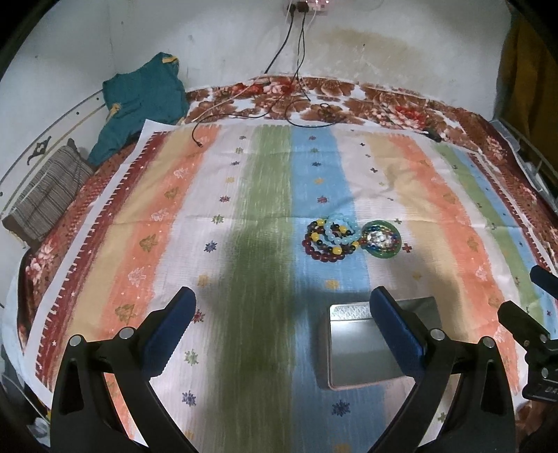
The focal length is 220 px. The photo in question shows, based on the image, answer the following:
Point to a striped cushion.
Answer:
(45, 195)

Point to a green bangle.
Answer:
(382, 240)

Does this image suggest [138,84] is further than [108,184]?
Yes

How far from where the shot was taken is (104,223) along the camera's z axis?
364 mm

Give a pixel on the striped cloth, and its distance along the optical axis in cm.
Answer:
[167,223], 35.9 cm

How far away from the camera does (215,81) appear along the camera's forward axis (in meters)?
0.78

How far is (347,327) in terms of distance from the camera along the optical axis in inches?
9.36

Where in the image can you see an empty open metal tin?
(362,352)

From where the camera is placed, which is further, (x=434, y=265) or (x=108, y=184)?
(x=108, y=184)

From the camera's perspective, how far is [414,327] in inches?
2.71

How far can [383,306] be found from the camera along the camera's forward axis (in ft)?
0.30

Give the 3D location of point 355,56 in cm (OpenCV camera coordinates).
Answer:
(31.1, -74.7, 65.7)

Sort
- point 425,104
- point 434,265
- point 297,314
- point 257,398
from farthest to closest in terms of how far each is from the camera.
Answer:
point 425,104 → point 434,265 → point 297,314 → point 257,398

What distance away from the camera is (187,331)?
0.24 metres

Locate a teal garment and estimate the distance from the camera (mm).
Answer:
(142, 101), 573 mm

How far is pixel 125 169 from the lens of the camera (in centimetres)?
49.4

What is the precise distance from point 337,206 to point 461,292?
28.4 cm

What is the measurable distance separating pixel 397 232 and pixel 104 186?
736 mm

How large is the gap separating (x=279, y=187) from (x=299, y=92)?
58.7 cm

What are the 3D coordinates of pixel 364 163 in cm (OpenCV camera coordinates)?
(19.9, -16.2, 47.7)

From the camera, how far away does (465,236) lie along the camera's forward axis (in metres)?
0.33

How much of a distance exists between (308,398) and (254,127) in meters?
0.65
